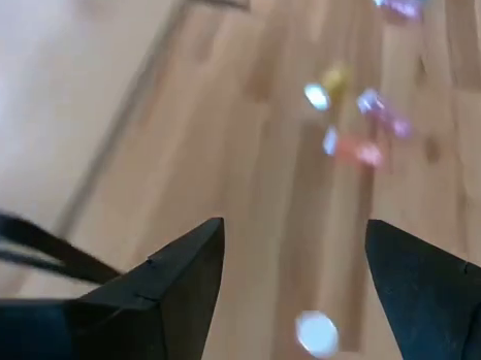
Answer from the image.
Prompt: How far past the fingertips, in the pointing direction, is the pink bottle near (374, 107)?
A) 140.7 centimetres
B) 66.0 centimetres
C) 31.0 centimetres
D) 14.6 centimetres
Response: C)

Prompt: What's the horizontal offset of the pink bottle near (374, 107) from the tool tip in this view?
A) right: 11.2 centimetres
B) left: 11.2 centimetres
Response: A)

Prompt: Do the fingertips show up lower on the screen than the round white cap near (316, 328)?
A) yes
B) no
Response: B)

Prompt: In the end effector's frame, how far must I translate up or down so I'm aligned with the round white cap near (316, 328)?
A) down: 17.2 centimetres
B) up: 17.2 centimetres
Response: A)

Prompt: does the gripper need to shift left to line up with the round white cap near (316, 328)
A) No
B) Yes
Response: A)

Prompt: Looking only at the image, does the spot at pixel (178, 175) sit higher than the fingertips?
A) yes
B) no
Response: A)

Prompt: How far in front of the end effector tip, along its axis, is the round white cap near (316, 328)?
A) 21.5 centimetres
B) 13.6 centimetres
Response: B)

